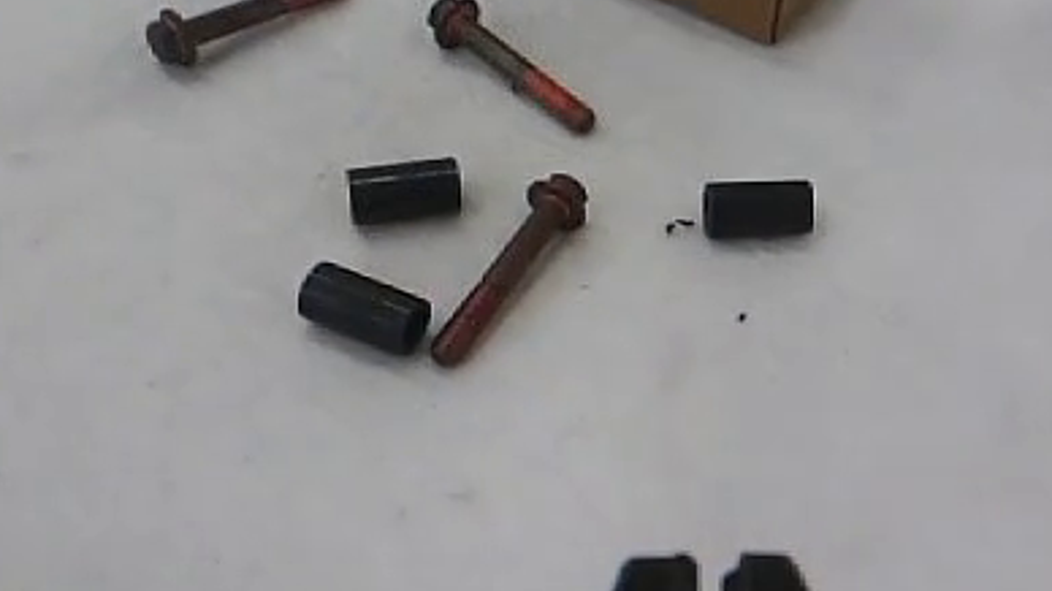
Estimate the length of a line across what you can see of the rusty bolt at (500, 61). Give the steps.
Real size: about 7.2 cm
Edges: (438, 4), (579, 135)
Size in pixels = sqrt((579 - 438)^2 + (135 - 4)^2) = 192 px
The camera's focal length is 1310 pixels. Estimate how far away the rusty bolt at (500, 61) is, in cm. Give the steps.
Depth = focal length * real size / size in pixels = 1310 * 7.2 / 192 = 49.1 cm
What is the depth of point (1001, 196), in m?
0.462
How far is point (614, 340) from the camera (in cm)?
40.2
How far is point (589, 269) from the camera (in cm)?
42.0
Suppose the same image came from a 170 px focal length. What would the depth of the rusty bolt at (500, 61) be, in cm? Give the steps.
Depth = focal length * real size / size in pixels = 170 * 7.2 / 192 = 6.4 cm
